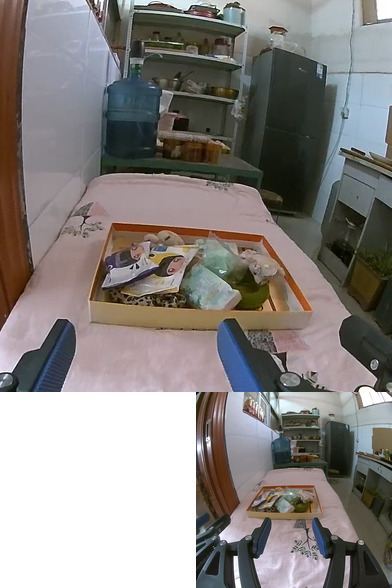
Q: Estimate the depth separation of the metal shelf located at (188, 60) relative to the small plush toy located at (264, 265).
A: Approx. 1.97 m.
Q: Estimate the depth separation of pixel (304, 94) relative to the pale tissue pack located at (209, 290).
A: Approx. 1.95 m.
Q: Estimate the depth separation of pixel (177, 108) relative to the flat cardboard box located at (197, 320).
A: Approx. 2.21 m.
Q: camera to pixel (248, 111) distance pls
A: Approx. 2.60 m.
Q: Is pixel (37, 266) at less than 0.9 m from the camera?
A: Yes.
Q: Please report the distance between the lens and pixel (294, 176).
A: Approx. 2.55 m.
Q: Hey, which is nearer the camera, pixel (140, 102) or pixel (61, 26)?
A: Pixel (61, 26).
Q: I'd like to know the distance between the small plush toy located at (264, 265) and the metal shelf located at (188, 60).
A: Approx. 2.38 m.
